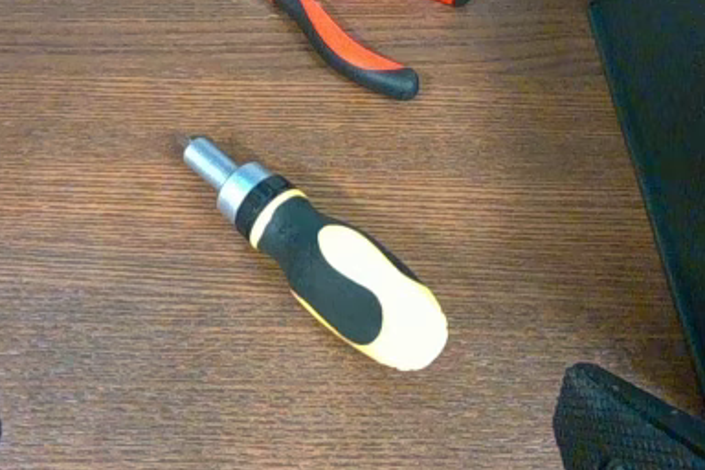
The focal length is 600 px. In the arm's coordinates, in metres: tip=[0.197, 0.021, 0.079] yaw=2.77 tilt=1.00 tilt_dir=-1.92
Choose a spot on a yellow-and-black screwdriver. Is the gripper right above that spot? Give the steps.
Yellow-and-black screwdriver: pixel (358, 289)
Where the gripper would land: (287, 468)
Offset right in the image ≈ 0.021 m
Offset up in the image ≈ 0.045 m
Image right, in the arm's axes = (cos(yaw), sin(yaw)) = (cos(2.77), sin(2.77)) = (-0.932, 0.363)
Image up, in the arm's axes = (-sin(yaw), cos(yaw)) = (-0.363, -0.932)
Move = offset right × image right + offset up × image up = 0.021 × (-0.932, 0.363) + 0.045 × (-0.363, -0.932) = (-0.036, -0.034) m
Target = tip + move = (0.197, 0.021) + (-0.036, -0.034) = (0.161, -0.013) m
Length of the move = √((-0.036)² + (-0.034)²) = 0.050 m
Lined up (within 0.02 m)? 0.050 ≥ 0.02, so no
